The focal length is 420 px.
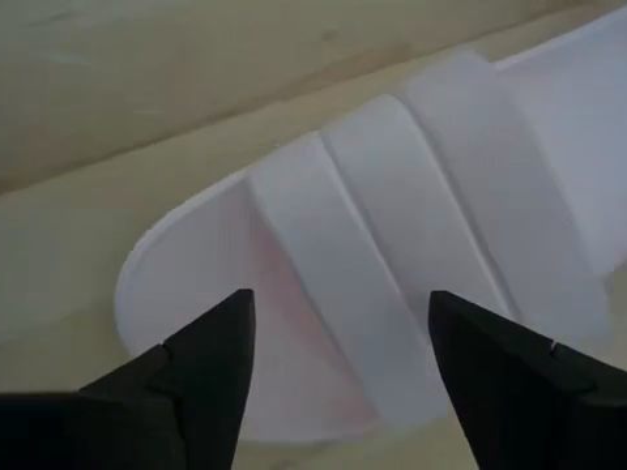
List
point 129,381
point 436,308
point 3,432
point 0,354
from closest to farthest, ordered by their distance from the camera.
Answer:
point 3,432 → point 129,381 → point 436,308 → point 0,354

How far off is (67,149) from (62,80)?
0.028 meters

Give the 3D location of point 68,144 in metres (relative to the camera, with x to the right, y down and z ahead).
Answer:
(-0.101, -0.037, 0.170)

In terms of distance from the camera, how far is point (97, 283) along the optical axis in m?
0.175

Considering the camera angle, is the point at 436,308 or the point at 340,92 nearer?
the point at 436,308

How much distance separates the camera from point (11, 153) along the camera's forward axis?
167 millimetres

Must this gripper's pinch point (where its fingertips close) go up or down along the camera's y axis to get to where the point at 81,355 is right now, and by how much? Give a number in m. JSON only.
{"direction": "down", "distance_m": 0.031}

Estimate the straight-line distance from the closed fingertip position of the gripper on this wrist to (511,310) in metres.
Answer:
0.062

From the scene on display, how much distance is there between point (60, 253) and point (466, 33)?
20.4 centimetres

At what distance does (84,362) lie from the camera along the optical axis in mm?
175

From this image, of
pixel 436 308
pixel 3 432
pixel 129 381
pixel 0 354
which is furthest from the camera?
pixel 0 354

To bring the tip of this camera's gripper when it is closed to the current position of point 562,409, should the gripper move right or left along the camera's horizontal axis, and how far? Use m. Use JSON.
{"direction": "right", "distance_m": 0.028}

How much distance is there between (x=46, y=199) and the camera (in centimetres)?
17.0

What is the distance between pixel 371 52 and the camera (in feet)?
0.622

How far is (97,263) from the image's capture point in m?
0.174

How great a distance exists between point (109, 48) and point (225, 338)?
0.493ft

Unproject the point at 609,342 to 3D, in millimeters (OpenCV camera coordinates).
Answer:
(150, 55, 216)

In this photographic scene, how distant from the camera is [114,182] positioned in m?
0.174

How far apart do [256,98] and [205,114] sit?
0.023 meters

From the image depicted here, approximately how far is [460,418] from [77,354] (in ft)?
0.512

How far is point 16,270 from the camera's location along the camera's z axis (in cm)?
16.9

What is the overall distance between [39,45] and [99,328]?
4.66 inches

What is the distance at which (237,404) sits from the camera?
0.087m

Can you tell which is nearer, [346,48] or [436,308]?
[436,308]

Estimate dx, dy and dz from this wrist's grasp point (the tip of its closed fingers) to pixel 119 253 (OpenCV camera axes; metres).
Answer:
(-0.089, -0.012, 0.066)

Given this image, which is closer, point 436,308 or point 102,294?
point 436,308

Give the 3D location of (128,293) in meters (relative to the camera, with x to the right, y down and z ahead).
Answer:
(-0.072, 0.023, 0.162)
